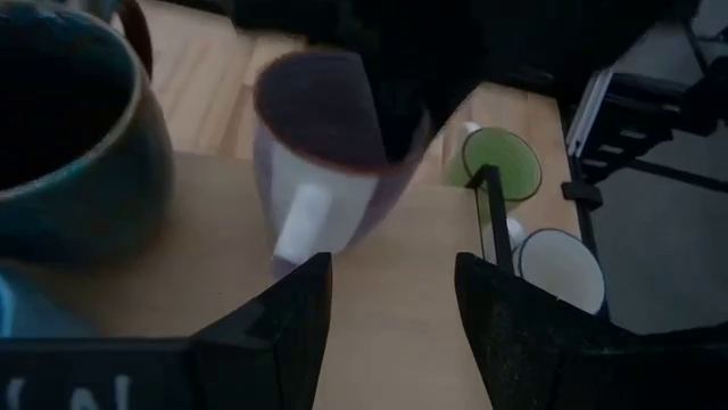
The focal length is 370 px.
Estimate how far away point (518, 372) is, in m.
0.073
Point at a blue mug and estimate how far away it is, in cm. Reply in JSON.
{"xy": [51, 49], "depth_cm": 16.4}
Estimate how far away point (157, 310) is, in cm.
21.3
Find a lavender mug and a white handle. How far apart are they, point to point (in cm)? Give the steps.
Lavender mug: at (332, 187), depth ≈ 14.9 cm
White handle: at (304, 222), depth ≈ 15.3 cm
Difference across the image ≈ 1.9 cm
Depth difference = 15.3 − 14.9 = 0.4 cm
Distance = √(difference across the image² + depth difference²) = √(1.9² + 0.4²) = 1.9 cm
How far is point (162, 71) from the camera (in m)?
0.458
